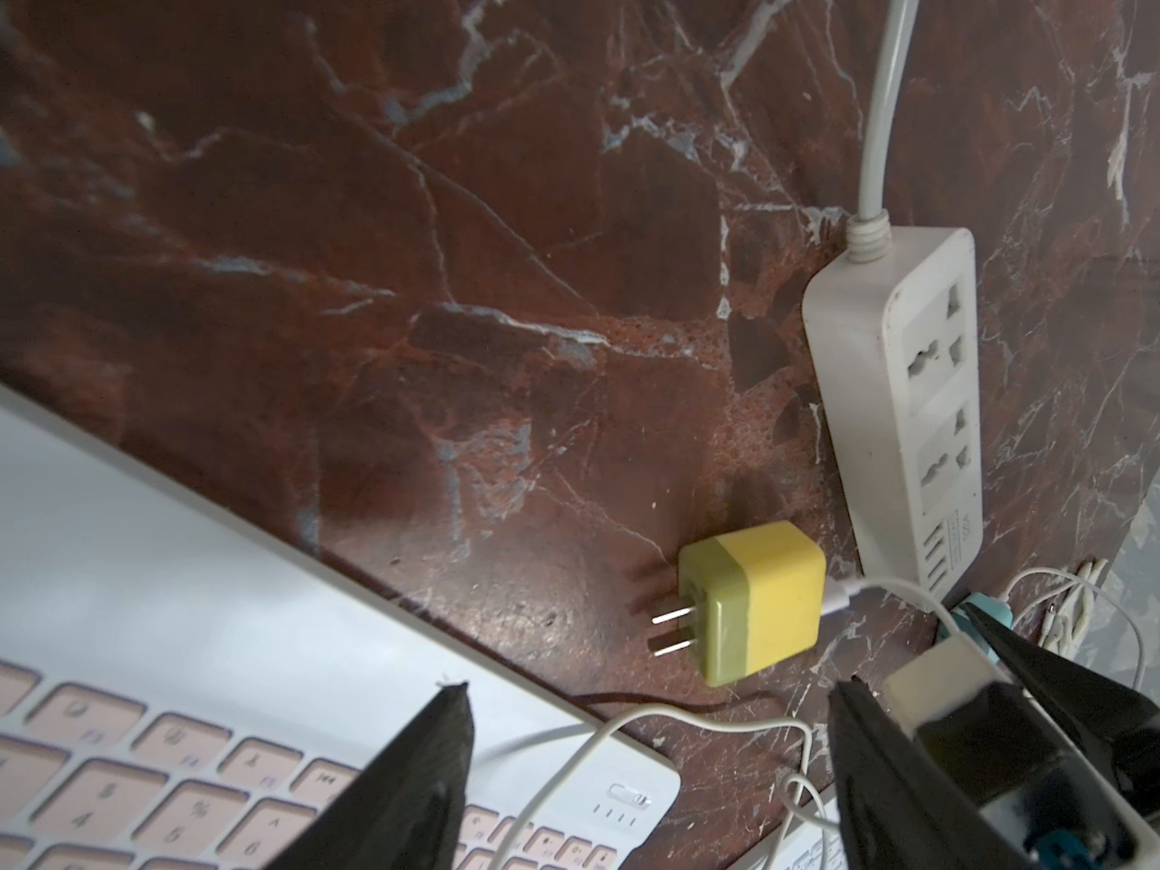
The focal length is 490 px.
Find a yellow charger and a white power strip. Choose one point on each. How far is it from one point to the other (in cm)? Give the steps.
Yellow charger: at (747, 602), depth ≈ 15.5 cm
White power strip: at (904, 407), depth ≈ 16.3 cm
Gap across the image ≈ 8.0 cm
Depth gap = 16.3 - 15.5 = 0.8 cm
Total distance = √(gap across the image² + depth gap²) = √(8.0² + 0.8²) = 8.0 cm
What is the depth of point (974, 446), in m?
0.20
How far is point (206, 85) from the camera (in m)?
0.08
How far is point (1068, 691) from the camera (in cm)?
17.6
